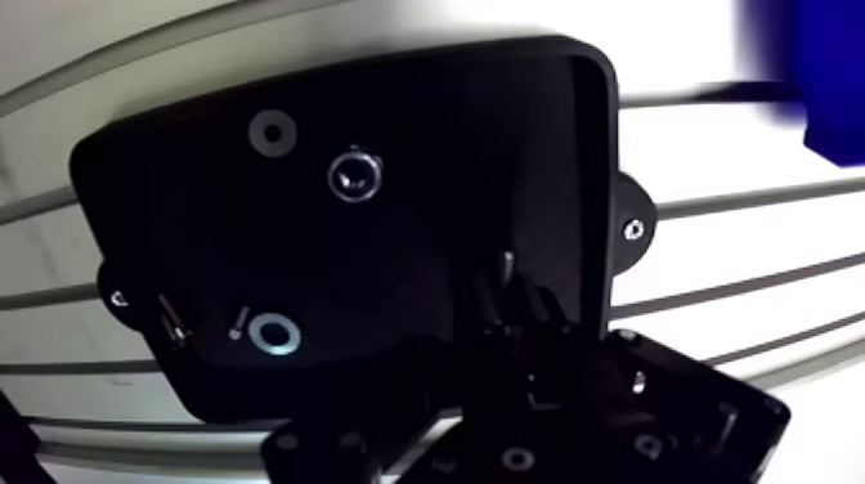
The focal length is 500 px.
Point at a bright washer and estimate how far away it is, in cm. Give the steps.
Position in the image: (273, 336)
Endpoints: (250, 321), (299, 346)
Apparent span = sqrt((299 - 250)^2 + (346 - 321)^2) = 55 px
Actual span ≈ 2.4 cm
Depth = focal length * actual span / apparent span = 500 * 2.4 / 55 = 21.8 cm
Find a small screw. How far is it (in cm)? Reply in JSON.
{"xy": [171, 321], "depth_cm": 19.8}
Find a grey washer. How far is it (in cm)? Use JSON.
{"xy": [270, 128], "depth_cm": 16.3}
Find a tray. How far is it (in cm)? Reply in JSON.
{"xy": [425, 155], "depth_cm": 16.8}
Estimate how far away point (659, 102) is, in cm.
16.7
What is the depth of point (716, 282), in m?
0.206
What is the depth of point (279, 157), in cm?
16.8
